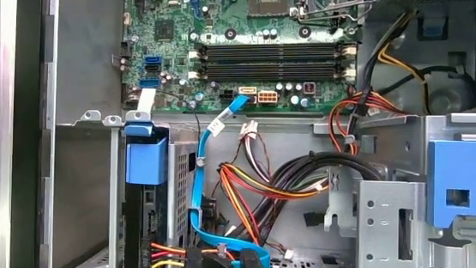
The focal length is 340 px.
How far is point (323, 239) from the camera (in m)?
0.348
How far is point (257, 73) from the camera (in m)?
0.342
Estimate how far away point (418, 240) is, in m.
0.186
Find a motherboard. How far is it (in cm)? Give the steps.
Location: (242, 7)
Opposite edges: (124, 14), (359, 18)
Span in pixels = √((359 - 124)² + (18 - 14)²) = 235 px
Actual span ≈ 24.1 cm
Distance from the camera = focal length · actual span / span in pixels = 340 · 24.1 / 235 = 34.9 cm
